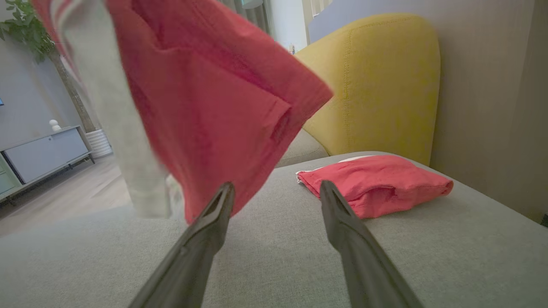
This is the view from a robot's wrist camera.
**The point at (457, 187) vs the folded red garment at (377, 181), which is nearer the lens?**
Pretty sure it's the folded red garment at (377, 181).

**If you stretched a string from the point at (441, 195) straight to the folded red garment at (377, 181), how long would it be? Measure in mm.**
I'd say 107 millimetres.

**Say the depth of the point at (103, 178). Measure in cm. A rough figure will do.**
The camera is 199 centimetres from the point at (103, 178).

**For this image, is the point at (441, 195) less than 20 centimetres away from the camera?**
no

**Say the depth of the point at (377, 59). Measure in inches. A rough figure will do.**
Looks like 21 inches.

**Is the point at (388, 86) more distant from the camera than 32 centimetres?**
yes

